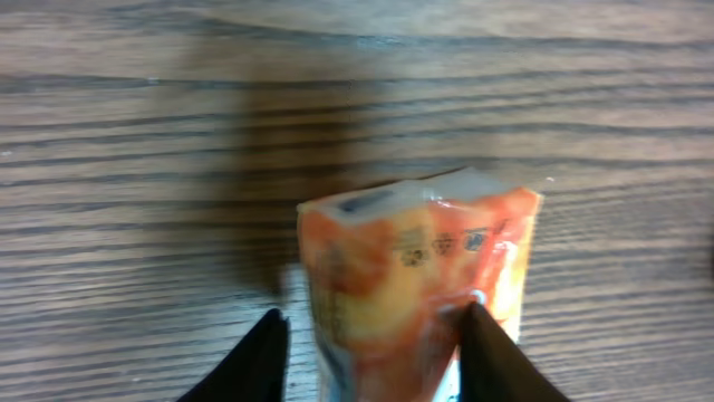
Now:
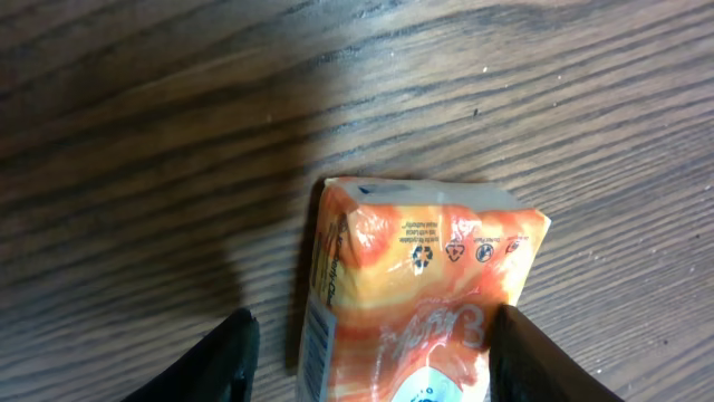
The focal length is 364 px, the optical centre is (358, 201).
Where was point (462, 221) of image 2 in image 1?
moved
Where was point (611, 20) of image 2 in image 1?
[70, 104]
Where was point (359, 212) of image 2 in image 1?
moved
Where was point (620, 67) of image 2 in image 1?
[102, 160]
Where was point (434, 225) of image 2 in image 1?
moved
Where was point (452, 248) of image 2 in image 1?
moved
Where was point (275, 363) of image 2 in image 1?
out of view
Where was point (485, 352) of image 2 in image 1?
out of view
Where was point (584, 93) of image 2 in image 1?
[52, 178]
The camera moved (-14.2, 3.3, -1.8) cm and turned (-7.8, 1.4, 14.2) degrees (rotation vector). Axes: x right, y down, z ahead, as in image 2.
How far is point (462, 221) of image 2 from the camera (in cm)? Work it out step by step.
Same point in image 1: it moved, so can't triangulate
Depth: about 7.7 cm
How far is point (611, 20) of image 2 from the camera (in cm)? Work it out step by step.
Same point in image 1: (70, 104)
Lens distortion: small
Without the rotation = (70, 104) rotated by (7.8, -1.4, -14.2) degrees = (23, 127)
Parallax in x = 23 - 611 = -588 px
Pixels from centre = 23 - 358 = -335 px
Depth = (focal length * move right - pixels from centre * move ahead) / parallax = (364 * (-14.2) - (-335) * (-1.8)) / (-588) = (-5168.8 - 603) / (-588) = -5771.8 / (-588) = 9.8 cm
